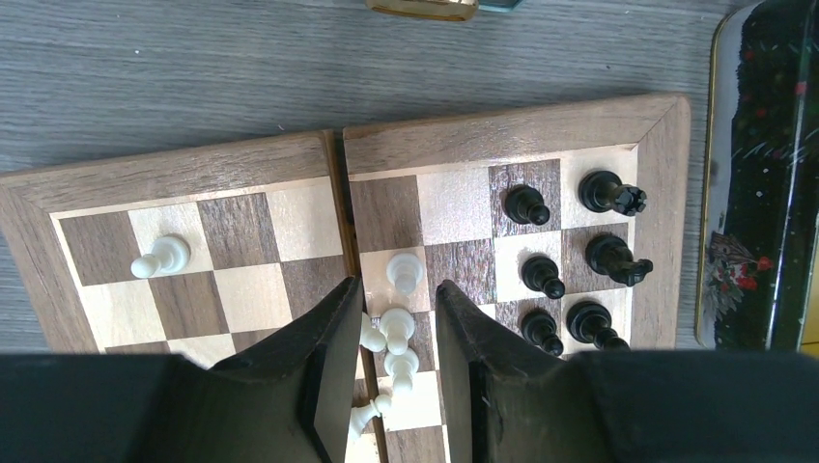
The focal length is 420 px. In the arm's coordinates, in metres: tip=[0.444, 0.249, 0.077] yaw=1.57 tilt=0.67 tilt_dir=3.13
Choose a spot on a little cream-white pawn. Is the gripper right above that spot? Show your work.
Little cream-white pawn: at (405, 267)
Spot straight below the gripper: (396, 265)
Gap right in the picture ≈ 0.004 m
Gap up in the picture ≈ -0.001 m
Picture right, in the arm's axes = (cos(yaw), sin(yaw)) = (cos(1.57), sin(1.57)) = (0.001, 1.000)
Picture up, in the arm's axes = (-sin(yaw), cos(yaw)) = (-1.000, 0.001)
Move = gap right × picture right + gap up × picture up = 0.004 × (0.001, 1.000) + (-0.001) × (-1.000, 0.001) = (0.001, 0.004) m
New position = tip + move = (0.444, 0.249) + (0.001, 0.004) = (0.445, 0.253) m
Distance to move = √(0.001² + 0.004²) = 0.004 m
Lined up (within 0.02 m)? 0.004 < 0.02, so yes
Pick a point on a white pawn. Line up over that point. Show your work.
White pawn: at (169, 256)
Spot straight below the gripper: (396, 265)
Gap right in the picture ≈ -0.093 m
Gap up in the picture ≈ 0.005 m
Picture right, in the arm's axes = (cos(yaw), sin(yaw)) = (cos(1.57), sin(1.57)) = (0.001, 1.000)
Picture up, in the arm's axes = (-sin(yaw), cos(yaw)) = (-1.000, 0.001)
Move = gap right × picture right + gap up × picture up = -0.093 × (0.001, 1.000) + 0.005 × (-1.000, 0.001) = (-0.005, -0.093) m
New position = tip + move = (0.444, 0.249) + (-0.005, -0.093) = (0.439, 0.156) m
Distance to move = √((-0.005)² + (-0.093)²) = 0.093 m
Lined up to begin with (within 0.02 m)? 0.093 ≥ 0.02, so no
